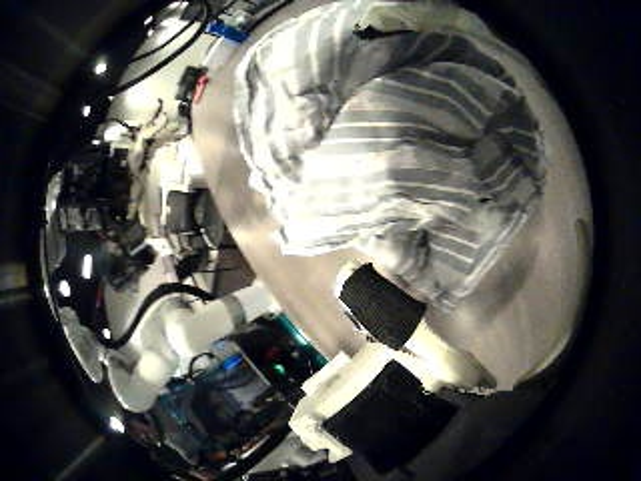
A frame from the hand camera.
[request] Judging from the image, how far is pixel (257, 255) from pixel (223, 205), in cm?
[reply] 20.0 cm
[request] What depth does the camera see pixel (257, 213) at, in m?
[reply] Approximately 0.309 m.
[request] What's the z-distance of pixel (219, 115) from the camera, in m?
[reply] It's 0.374 m away.
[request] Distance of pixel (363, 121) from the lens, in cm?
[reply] Close to 10.9 cm.
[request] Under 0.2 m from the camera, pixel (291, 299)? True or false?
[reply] false
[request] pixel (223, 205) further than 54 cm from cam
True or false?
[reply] false
